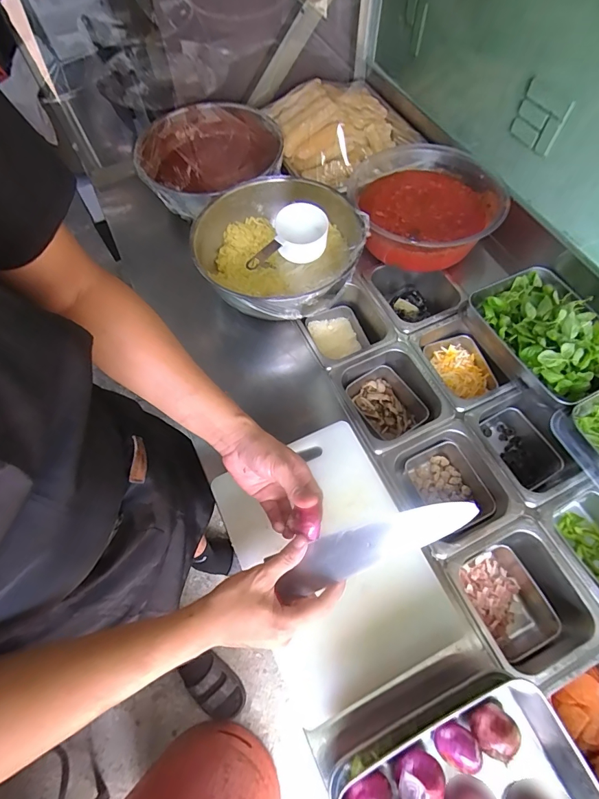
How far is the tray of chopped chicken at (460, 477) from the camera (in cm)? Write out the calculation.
Edges: (416, 437), (479, 539)
Real size ≈ 20.1 cm
Size in pixels = √((479 - 416)² + (539 - 437)²) = 120 px
Focal length ≈ 390 px
Distance from the camera = focal length × real size / size in pixels = 390 × 20.1 / 120 = 65.3 cm
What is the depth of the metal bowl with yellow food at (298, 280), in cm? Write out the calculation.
Edges: (190, 235), (368, 235)
Real size ≈ 33.5 cm
Size in pixels = 368 - 190 = 178 px
Distance from the camera = focal length × real size / size in pixels = 390 × 33.5 / 178 = 73.4 cm
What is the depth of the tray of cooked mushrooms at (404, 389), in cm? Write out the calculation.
Edges: (370, 353), (412, 439)
Real size ≈ 17.4 cm
Size in pixels = √((412 - 370)² + (439 - 353)²) = 96 px
Distance from the camera = focal length × real size / size in pixels = 390 × 17.4 / 96 = 70.7 cm
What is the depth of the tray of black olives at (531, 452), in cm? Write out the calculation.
Edges: (496, 395), (560, 494)
Real size ≈ 20.4 cm
Size in pixels = √((560 - 496)² + (494 - 395)²) = 118 px
Distance from the camera = focal length × real size / size in pixels = 390 × 20.4 / 118 = 67.4 cm
